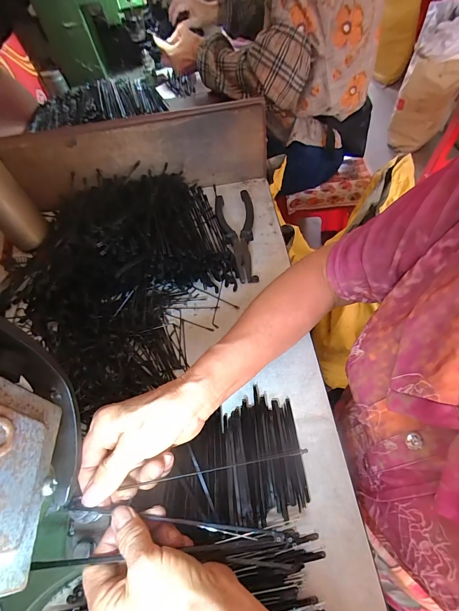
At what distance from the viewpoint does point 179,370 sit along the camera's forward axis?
356 mm

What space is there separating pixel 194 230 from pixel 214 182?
0.135 metres

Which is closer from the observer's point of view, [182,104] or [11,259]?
[11,259]

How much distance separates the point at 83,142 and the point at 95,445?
17.70 inches

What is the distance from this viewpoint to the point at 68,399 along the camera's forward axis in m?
0.231

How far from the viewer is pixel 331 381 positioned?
103.2 cm

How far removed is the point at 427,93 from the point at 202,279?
1780 millimetres

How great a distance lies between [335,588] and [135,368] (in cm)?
28.5

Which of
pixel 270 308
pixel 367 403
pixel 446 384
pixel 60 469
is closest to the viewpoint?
pixel 446 384

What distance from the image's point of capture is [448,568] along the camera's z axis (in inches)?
6.12

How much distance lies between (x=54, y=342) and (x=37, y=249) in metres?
0.175

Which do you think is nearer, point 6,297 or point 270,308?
point 270,308

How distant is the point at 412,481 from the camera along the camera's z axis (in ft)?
0.633

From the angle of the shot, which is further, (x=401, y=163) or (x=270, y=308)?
(x=401, y=163)

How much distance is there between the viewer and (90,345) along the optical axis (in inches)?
14.67

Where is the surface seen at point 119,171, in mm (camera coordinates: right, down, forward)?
(-176, -212, 540)

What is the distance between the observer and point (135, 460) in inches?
8.90

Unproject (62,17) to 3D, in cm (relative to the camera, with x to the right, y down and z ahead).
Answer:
(-32.2, -55.6, 69.4)

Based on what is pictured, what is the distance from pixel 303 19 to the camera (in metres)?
0.614

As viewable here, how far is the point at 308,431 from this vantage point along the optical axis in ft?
0.963

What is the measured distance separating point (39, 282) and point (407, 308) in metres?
0.432

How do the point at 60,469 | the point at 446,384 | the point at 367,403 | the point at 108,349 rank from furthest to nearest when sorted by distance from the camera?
the point at 108,349, the point at 367,403, the point at 60,469, the point at 446,384

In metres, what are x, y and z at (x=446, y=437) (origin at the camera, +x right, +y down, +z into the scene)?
(0.143, 0.088, 0.181)
